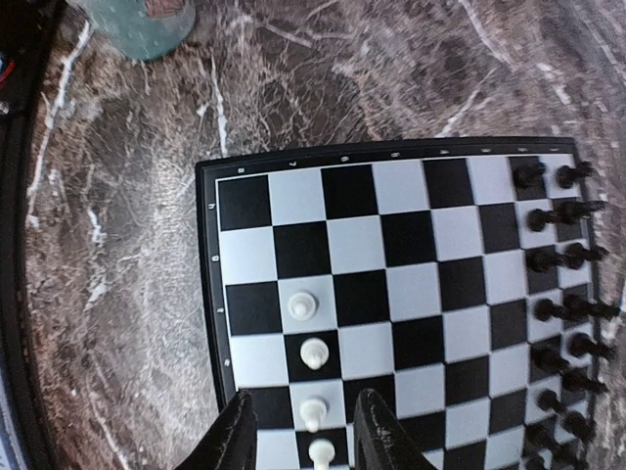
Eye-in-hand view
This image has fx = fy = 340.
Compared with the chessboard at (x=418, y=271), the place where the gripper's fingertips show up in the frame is lower.
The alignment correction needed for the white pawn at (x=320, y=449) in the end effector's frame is 0.01 m right and 0.11 m down.
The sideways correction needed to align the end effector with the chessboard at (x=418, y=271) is 0.07 m right.
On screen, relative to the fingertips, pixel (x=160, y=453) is lower.
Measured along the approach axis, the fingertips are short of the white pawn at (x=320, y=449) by 0.04 m.
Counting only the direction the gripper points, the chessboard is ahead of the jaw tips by 0.10 m.
